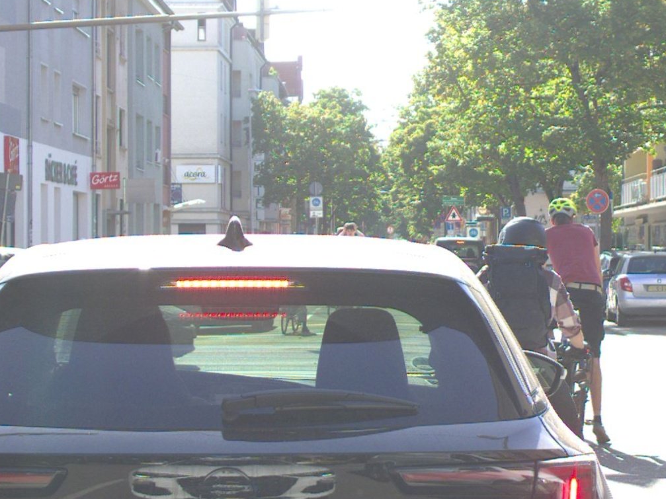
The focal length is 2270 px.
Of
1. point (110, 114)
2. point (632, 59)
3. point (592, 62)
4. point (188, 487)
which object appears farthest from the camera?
point (110, 114)

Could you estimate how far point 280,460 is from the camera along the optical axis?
4618mm

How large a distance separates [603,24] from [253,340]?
48478 mm

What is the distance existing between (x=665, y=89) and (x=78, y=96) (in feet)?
48.5

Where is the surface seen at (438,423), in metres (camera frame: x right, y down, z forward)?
(0.22, 0.36, 4.64)

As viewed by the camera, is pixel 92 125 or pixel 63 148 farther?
pixel 92 125

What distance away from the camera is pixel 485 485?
4.60 m

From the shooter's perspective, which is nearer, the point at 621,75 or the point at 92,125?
the point at 621,75

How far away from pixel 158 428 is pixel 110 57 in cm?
5873

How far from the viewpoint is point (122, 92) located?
66599 millimetres

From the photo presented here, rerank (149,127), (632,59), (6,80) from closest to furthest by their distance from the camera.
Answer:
1. (6,80)
2. (632,59)
3. (149,127)

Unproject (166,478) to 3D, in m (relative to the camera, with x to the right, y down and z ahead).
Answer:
(-0.32, 0.44, 4.43)

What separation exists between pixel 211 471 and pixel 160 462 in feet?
0.42

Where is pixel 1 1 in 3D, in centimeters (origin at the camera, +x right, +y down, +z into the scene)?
(-685, -510, 4715)

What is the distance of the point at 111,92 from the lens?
63.0 m

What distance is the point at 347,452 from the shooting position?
467 cm

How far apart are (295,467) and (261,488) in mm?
86

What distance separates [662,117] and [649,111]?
364 millimetres

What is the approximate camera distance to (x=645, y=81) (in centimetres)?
5303

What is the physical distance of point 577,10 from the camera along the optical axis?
176ft

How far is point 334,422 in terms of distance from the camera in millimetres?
4618

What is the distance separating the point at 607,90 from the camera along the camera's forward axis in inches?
2180

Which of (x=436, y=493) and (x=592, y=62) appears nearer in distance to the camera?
(x=436, y=493)
